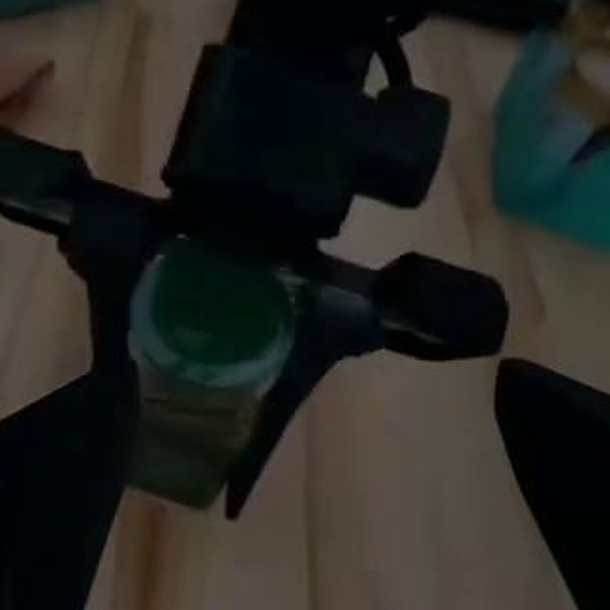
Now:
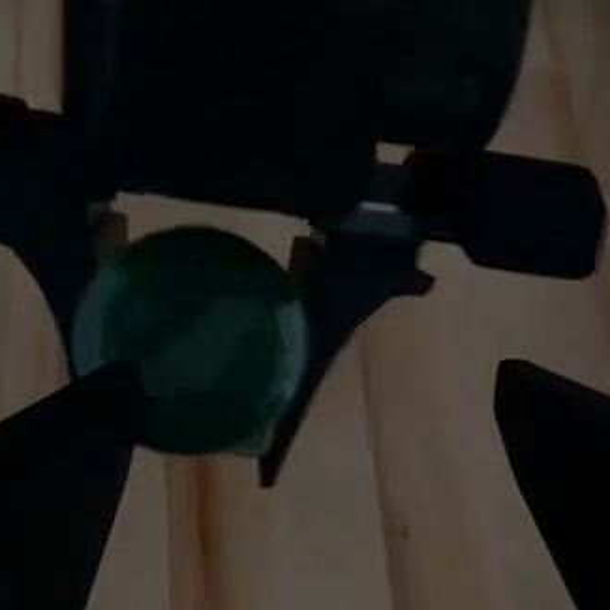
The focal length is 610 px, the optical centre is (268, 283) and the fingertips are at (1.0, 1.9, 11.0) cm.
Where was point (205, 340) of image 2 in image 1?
[222, 331]
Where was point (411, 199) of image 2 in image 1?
[376, 296]
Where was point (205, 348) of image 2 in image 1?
[221, 335]
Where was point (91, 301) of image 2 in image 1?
[141, 292]
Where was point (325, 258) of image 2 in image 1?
[302, 317]
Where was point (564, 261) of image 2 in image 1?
[477, 336]
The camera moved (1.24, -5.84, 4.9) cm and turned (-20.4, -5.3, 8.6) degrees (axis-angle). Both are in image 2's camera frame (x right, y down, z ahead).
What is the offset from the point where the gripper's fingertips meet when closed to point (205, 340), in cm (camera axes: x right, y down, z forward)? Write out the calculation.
Same point in image 1: (222, 331)
Lens distortion: small
Without the rotation = (222, 331) rotated by (20.4, 5.3, -8.6) degrees = (269, 112)
Disparity in y = 112 - 340 = -228 px
Pixels from centre = 112 - 283 = -171 px
Depth = (focal length * move down - pixels from centre * move ahead) / disparity = (610 * (-5.84) - (-171) * 4.9) / (-228) = (-3562.4 - (-837.9)) / (-228) = -2724.5 / (-228) = 11.9 cm
Right of the camera = (x - centre x) * depth / focal length = (205 - 268) * 11.9 / 610 = -1.2 cm
Down from the camera = (y - centre y) * depth / focal length = (340 - 283) * 11.9 / 610 = 1.1 cm
Offset = (right, down, depth) - fingertips = (-1.2, 1.1, 11.9) - (1.0, 1.9, 11.0) = (-2.2, -0.8, 0.9) cm
Between the fingers? maybe
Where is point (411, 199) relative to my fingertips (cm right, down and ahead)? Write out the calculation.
Same point in image 1: (376, 296)
Lens distortion: small
Without the rotation = (376, 296) rotated by (20.4, 5.3, -8.6) degrees = (428, 46)
Disparity in y = 46 - 199 = -153 px
Pixels from centre = 46 - 283 = -237 px
Depth = (focal length * move down - pixels from centre * move ahead) / disparity = (610 * (-5.84) - (-237) * 4.9) / (-153) = (-3562.4 - (-1161.3)) / (-153) = -2401.1 / (-153) = 15.7 cm
Right of the camera = (x - centre x) * depth / focal length = (411 - 268) * 15.7 / 610 = 3.7 cm
Down from the camera = (y - centre y) * depth / focal length = (199 - 283) * 15.7 / 610 = -2.2 cm
Offset = (right, down, depth) - fingertips = (3.7, -2.2, 15.7) - (1.0, 1.9, 11.0) = (2.7, -4.1, 4.7) cm
Between the fingers? no
